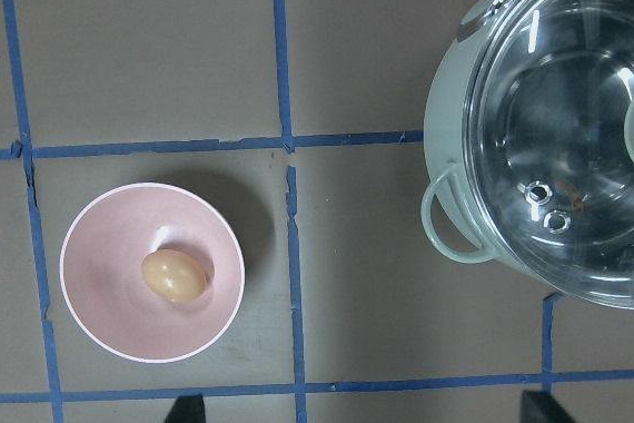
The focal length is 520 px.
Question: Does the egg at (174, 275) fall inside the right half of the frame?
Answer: No

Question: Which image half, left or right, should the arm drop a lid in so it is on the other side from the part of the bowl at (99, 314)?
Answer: Right

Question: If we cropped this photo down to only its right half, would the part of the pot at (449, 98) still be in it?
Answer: Yes

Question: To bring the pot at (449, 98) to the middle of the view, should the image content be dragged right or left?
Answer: Left

